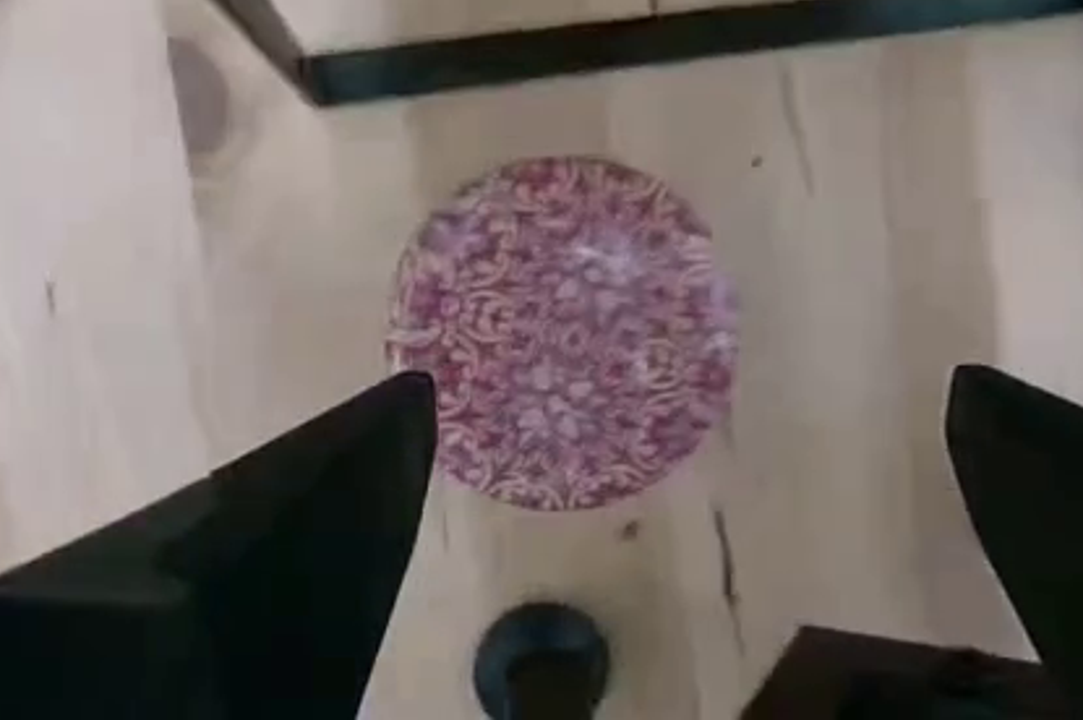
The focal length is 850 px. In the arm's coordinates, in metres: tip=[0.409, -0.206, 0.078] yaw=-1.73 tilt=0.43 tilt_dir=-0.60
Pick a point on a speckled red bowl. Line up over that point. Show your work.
Speckled red bowl: at (562, 306)
Going straight down, the gripper lands at: (636, 371)
Offset right in the picture ~ -0.013 m
Offset up in the picture ~ 0.011 m
Picture right, in the arm's axes = (cos(yaw), sin(yaw)) = (cos(-1.73), sin(-1.73)) = (-0.159, -0.987)
Picture up, in the arm's axes = (-sin(yaw), cos(yaw)) = (0.987, -0.159)
Move = offset right * picture right + offset up * picture up = -0.013 * (-0.159, -0.987) + 0.011 * (0.987, -0.159) = (0.013, 0.011) m
Target = tip + move = (0.409, -0.206) + (0.013, 0.011) = (0.422, -0.195) m
Distance to move = sqrt(0.013**2 + 0.011**2) = 0.017 m
Lined up already (within 0.02 m)? 0.017 < 0.02, so yes
